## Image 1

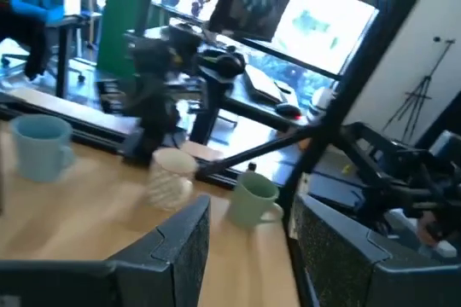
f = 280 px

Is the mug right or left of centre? left
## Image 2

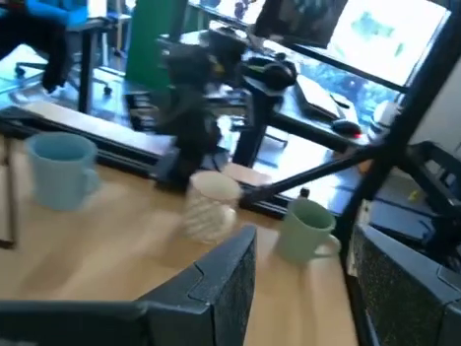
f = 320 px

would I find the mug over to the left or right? left
